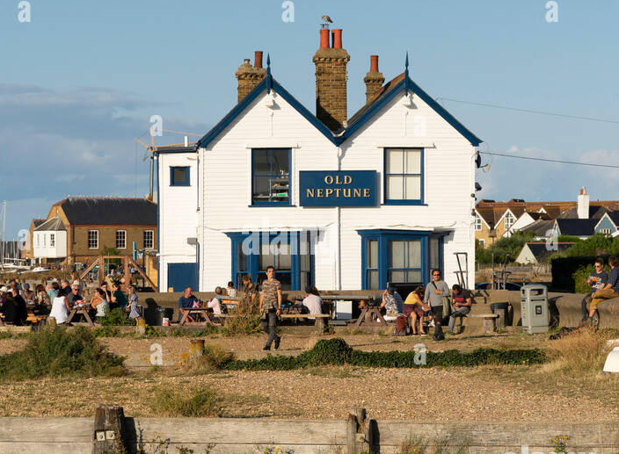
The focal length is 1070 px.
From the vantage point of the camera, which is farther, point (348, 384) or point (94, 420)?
point (348, 384)

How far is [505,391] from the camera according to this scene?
15.8 metres

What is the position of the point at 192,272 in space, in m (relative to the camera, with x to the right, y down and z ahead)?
(-4.13, 1.61, 37.43)

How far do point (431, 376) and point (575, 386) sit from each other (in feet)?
8.12

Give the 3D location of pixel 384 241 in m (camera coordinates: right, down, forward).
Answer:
(2.38, 0.48, 33.82)

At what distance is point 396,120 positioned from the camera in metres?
34.1

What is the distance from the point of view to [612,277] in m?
23.5

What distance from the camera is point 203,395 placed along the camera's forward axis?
515 inches

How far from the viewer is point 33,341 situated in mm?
19000

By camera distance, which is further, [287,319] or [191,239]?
[191,239]

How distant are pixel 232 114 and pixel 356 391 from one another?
1917 cm

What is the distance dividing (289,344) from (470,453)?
1169cm

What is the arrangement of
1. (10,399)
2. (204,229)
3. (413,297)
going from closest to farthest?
(10,399), (413,297), (204,229)

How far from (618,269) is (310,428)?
14371mm

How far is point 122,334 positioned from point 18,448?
1461 centimetres

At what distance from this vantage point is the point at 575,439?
10629 mm

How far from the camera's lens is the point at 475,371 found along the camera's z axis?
712 inches

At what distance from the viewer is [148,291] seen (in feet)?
114

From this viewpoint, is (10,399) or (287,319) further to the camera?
(287,319)

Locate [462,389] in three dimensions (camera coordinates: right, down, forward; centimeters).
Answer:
(232, 246, 1610)

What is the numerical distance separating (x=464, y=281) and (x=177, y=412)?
72.9 ft

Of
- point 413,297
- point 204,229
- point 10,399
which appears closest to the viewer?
point 10,399

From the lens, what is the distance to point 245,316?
967 inches
